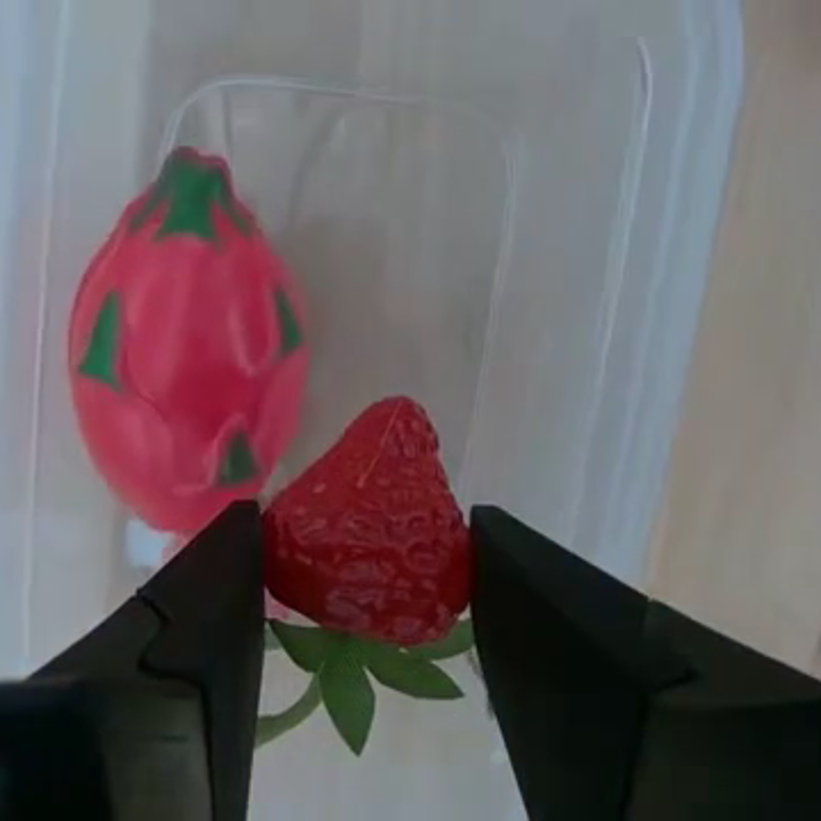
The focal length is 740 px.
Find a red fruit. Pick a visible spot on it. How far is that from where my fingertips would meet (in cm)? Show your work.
Where the fingertips would meet: pixel (382, 546), depth ≈ 11.0 cm
Red fruit: pixel (366, 568), depth ≈ 9.6 cm
Forward = object depth − fingertip depth = 9.6 − 11.0 = -1.4 cm
Right of the fingertips ≈ -0.3 cm
Down from the fingertips ≈ 0.1 cm
Straight-line distance = √(forward² + right² + down²) = √((-1.4)² + (-0.3)² + 0.1²) = 1.4 cm
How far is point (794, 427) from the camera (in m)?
0.178
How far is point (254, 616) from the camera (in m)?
0.080
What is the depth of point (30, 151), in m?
0.168
